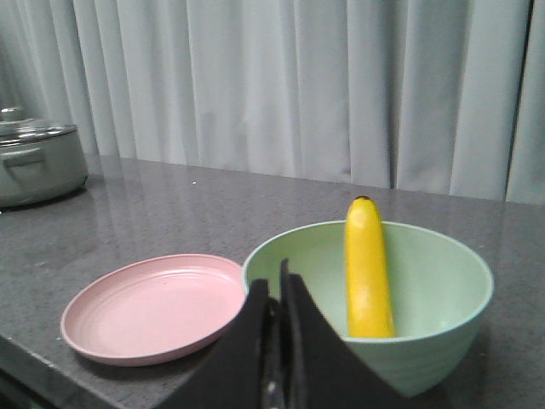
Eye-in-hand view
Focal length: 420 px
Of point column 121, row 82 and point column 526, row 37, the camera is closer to point column 526, row 37.
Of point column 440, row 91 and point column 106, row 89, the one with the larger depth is point column 106, row 89.
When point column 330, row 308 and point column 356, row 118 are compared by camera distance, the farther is point column 356, row 118.
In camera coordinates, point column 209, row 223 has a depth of 0.741 metres.
